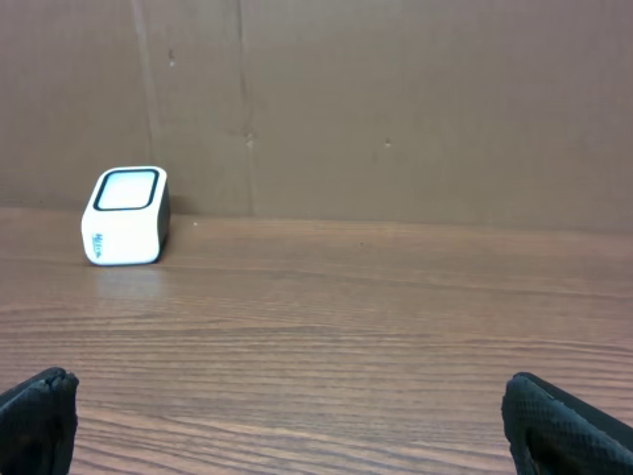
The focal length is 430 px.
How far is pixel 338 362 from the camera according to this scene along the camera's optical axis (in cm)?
36.8

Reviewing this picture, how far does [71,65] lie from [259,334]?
1.587ft

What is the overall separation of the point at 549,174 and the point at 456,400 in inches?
15.09

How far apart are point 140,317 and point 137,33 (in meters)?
0.385

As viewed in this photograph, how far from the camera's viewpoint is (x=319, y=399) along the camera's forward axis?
1.086 feet

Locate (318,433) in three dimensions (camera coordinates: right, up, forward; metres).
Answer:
(0.001, -0.138, 0.302)

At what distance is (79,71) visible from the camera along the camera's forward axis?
0.591m

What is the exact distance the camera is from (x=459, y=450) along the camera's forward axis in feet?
0.956

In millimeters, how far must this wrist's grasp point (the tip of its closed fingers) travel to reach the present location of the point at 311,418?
240

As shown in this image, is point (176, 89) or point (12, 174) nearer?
point (176, 89)

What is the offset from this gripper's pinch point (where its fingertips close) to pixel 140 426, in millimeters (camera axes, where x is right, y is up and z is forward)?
(-124, -103, 210)

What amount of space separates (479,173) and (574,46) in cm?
17.9

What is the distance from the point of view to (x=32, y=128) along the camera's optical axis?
0.638 meters

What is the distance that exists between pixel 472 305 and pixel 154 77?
502 mm

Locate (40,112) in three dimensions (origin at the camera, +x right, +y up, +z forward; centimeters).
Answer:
(-41.8, 18.9, 62.6)

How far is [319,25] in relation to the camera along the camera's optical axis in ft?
1.753

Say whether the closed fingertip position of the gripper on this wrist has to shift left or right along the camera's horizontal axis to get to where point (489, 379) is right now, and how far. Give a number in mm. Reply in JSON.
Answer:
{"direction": "right", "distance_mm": 144}

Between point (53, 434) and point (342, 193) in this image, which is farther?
point (342, 193)

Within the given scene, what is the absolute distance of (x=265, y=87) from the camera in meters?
0.573

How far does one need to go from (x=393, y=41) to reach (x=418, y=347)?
0.373 metres

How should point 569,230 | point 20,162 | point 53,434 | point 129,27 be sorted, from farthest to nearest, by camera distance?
point 20,162 > point 569,230 > point 129,27 > point 53,434

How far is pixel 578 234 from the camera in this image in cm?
59.6

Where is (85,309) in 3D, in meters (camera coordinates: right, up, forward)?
(-0.240, -0.075, 0.432)

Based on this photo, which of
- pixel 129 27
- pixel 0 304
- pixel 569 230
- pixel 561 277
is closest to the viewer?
pixel 0 304

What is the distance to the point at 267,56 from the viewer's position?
1.823 ft

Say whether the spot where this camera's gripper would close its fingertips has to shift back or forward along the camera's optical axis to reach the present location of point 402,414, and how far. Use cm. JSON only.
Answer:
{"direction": "forward", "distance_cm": 22.3}

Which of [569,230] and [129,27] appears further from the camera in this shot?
[569,230]
